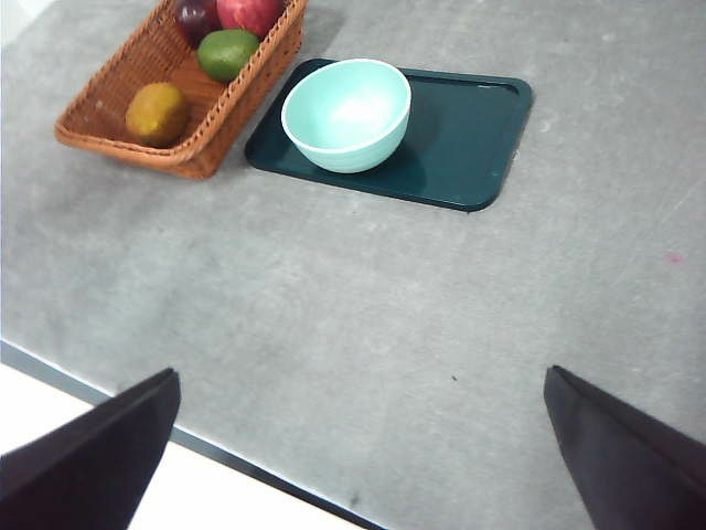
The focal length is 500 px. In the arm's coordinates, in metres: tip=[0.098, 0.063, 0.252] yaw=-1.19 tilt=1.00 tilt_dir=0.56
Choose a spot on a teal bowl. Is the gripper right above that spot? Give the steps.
Teal bowl: at (345, 114)
Going straight down, the gripper lands at: (458, 521)
Gap right in the picture: about -0.073 m
Gap up in the picture: about 0.365 m
Picture right, in the arm's axes = (cos(yaw), sin(yaw)) = (cos(-1.19), sin(-1.19)) = (0.372, -0.928)
Picture up, in the arm's axes = (-sin(yaw), cos(yaw)) = (0.928, 0.372)
Move = gap right * picture right + gap up * picture up = -0.073 * (0.372, -0.928) + 0.365 * (0.928, 0.372) = (0.312, 0.204) m
Goal = tip + move = (0.098, 0.063) + (0.312, 0.204) = (0.410, 0.267) m
Length of the move = sqrt(0.312^2 + 0.204^2) = 0.373 m
Lined up (within 0.02 m)? 0.373 >= 0.02, so no
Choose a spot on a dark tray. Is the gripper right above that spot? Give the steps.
Dark tray: at (470, 138)
Going straight down, the gripper lands at: (458, 521)
Gap right in the picture: about 0.045 m
Gap up in the picture: about 0.323 m
Picture right, in the arm's axes = (cos(yaw), sin(yaw)) = (cos(-1.19), sin(-1.19)) = (0.372, -0.928)
Picture up, in the arm's axes = (-sin(yaw), cos(yaw)) = (0.928, 0.372)
Move = gap right * picture right + gap up * picture up = 0.045 * (0.372, -0.928) + 0.323 * (0.928, 0.372) = (0.316, 0.078) m
Goal = tip + move = (0.098, 0.063) + (0.316, 0.078) = (0.414, 0.141) m
Length of the move = sqrt(0.316^2 + 0.078^2) = 0.325 m
Lined up (within 0.02 m)? 0.325 >= 0.02, so no
